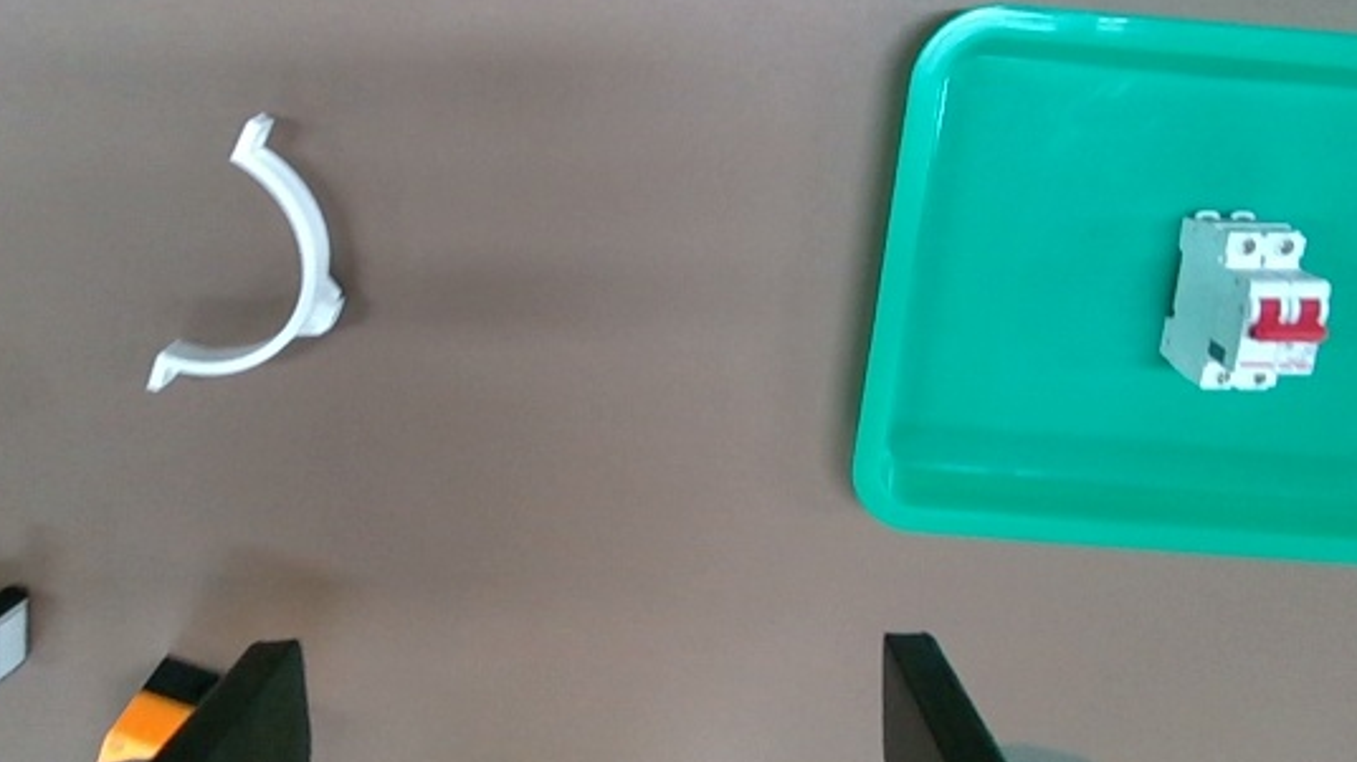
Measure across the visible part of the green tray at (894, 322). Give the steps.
Real size ≈ 27.1 cm
Edge pixels: (1153, 551), (1194, 21)
Size in pixels = √((1194 - 1153)² + (551 - 21)²) = 532 px
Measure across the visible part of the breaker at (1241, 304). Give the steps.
Real size ≈ 6.7 cm
Edge pixels: (1174, 292), (1326, 319)
Size in pixels = √((1326 - 1174)² + (319 - 292)²) = 154 px
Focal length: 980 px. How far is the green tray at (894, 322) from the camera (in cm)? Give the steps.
Distance from the camera = focal length · real size / size in pixels = 980 · 27.1 / 532 = 49.9 cm
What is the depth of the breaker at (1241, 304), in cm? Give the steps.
Distance from the camera = focal length · real size / size in pixels = 980 · 6.7 / 154 = 42.6 cm
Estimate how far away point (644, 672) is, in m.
0.57
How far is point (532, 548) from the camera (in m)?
0.55
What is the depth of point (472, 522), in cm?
54.2
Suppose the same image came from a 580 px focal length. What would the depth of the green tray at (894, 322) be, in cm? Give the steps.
Distance from the camera = focal length · real size / size in pixels = 580 · 27.1 / 532 = 29.5 cm
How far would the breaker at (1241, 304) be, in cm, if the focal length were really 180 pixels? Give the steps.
Distance from the camera = focal length · real size / size in pixels = 180 · 6.7 / 154 = 7.8 cm
